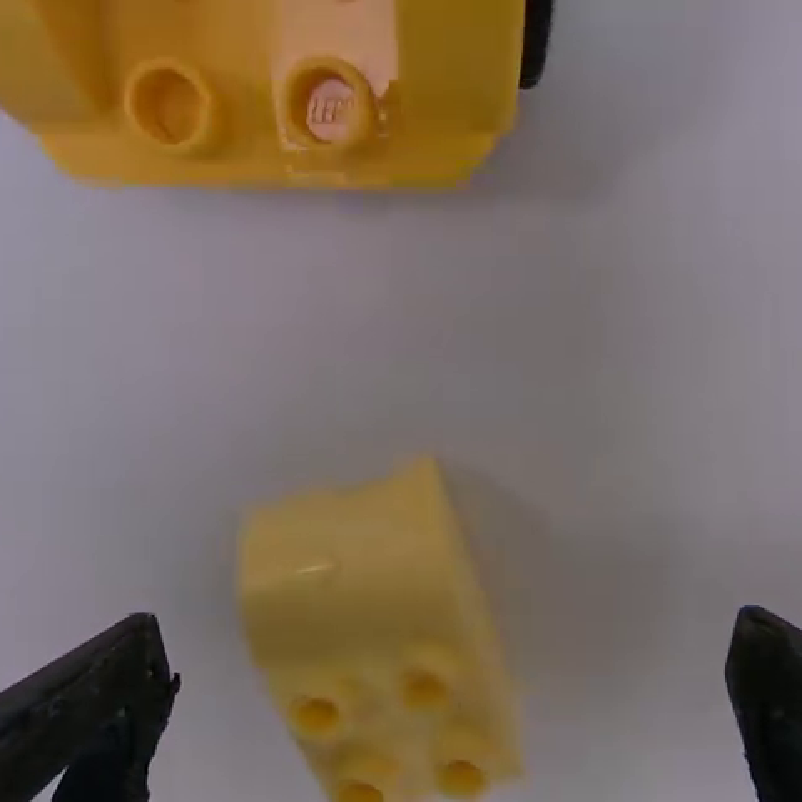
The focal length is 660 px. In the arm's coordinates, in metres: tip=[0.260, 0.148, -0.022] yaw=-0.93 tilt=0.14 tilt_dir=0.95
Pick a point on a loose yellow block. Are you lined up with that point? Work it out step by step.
Loose yellow block: pixel (361, 585)
Going straight down, the gripper lands at: (449, 649)
Error right in the image ~ -0.011 m
Error up in the image ~ 0.015 m
Image right, in the arm's axes = (cos(yaw), sin(yaw)) = (cos(-0.93), sin(-0.93)) = (0.598, -0.802)
Image up, in the arm's axes = (-sin(yaw), cos(yaw)) = (0.802, 0.598)
Move = error right * image right + error up * image up = -0.011 * (0.598, -0.802) + 0.015 * (0.802, 0.598) = (0.005, 0.018) m
New position = tip + move = (0.260, 0.148) + (0.005, 0.018) = (0.265, 0.166) m
Length of the move = sqrt(0.005**2 + 0.018**2) = 0.019 m
Lined up (within 0.02 m)? 0.019 < 0.02, so yes
